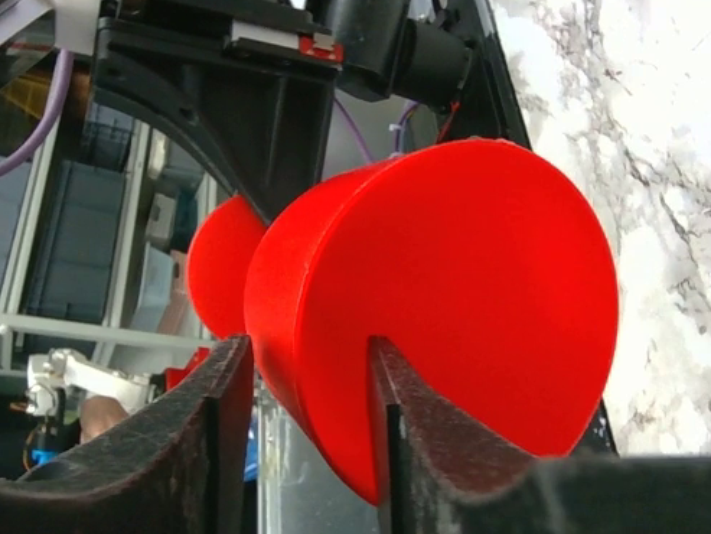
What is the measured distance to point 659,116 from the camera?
35.4 cm

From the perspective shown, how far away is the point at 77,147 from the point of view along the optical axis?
235.8cm

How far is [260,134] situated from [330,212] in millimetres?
135

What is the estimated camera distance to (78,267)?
2.074 metres

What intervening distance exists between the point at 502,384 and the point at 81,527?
133 millimetres

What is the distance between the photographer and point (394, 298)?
6.03 inches

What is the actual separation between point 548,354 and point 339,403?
0.201ft

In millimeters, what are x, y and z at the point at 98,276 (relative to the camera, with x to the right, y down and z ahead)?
(-871, 32, 2091)

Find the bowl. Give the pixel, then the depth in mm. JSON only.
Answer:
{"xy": [456, 305], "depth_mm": 160}

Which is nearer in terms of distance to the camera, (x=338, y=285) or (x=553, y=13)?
(x=338, y=285)

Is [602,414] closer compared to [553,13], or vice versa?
[602,414]

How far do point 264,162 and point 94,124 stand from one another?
2436mm

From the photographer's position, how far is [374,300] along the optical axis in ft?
0.495

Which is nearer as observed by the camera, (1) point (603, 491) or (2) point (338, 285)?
(1) point (603, 491)

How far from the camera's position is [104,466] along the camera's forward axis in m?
0.071

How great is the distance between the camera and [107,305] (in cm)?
205.7

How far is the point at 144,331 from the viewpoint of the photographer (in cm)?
214.1

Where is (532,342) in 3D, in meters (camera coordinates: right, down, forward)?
(0.047, 0.020, 0.168)
